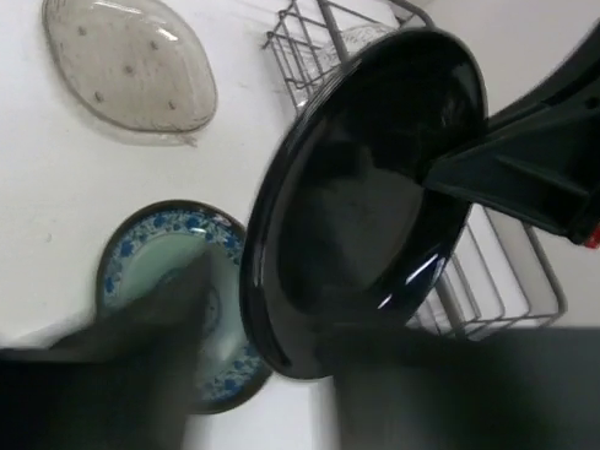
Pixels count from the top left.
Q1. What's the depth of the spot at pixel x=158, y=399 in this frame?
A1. 0.081 m

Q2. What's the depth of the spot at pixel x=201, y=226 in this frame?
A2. 0.369 m

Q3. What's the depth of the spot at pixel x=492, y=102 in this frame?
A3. 0.848 m

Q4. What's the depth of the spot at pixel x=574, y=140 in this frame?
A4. 0.229 m

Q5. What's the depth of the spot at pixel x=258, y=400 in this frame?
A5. 0.354 m

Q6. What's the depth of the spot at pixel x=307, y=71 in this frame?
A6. 0.574 m

